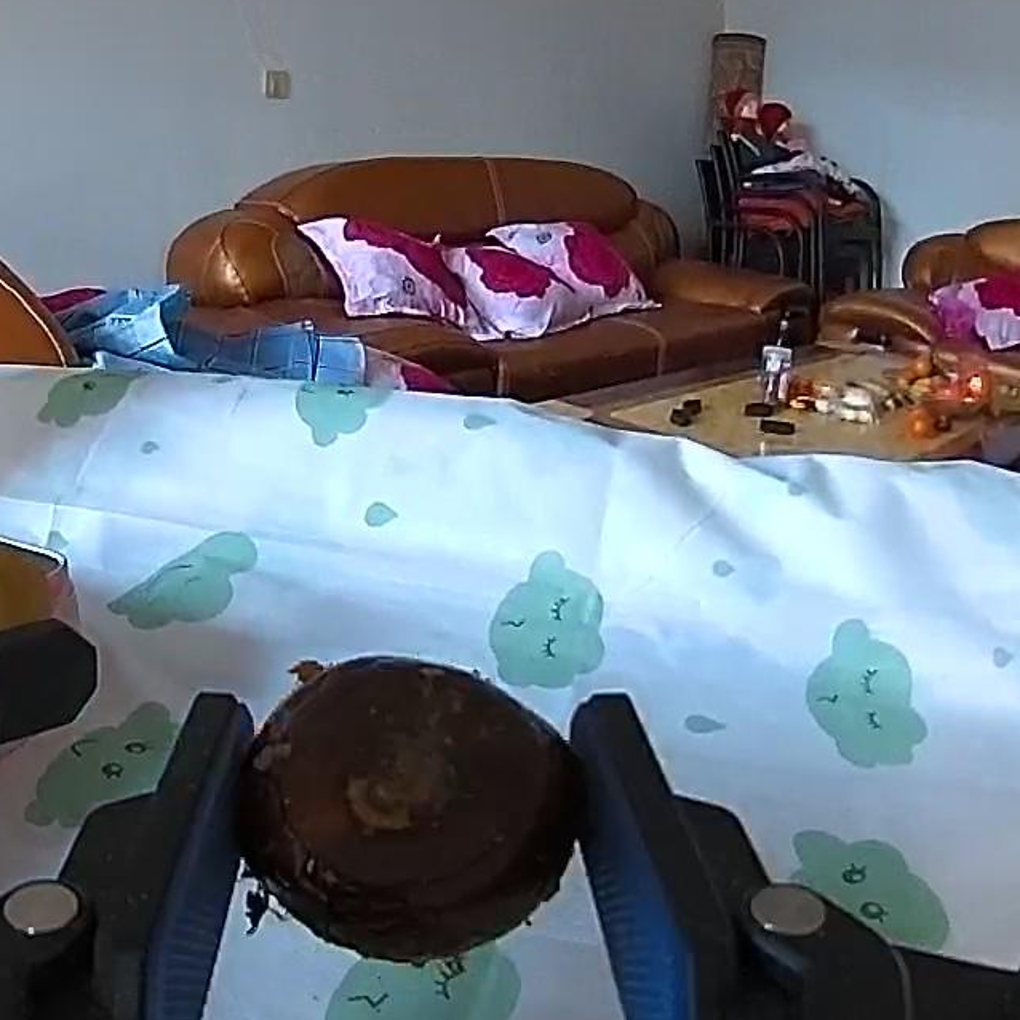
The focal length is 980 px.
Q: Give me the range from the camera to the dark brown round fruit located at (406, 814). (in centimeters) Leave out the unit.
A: 10.1
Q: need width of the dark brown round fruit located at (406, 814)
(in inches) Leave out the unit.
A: 1.5
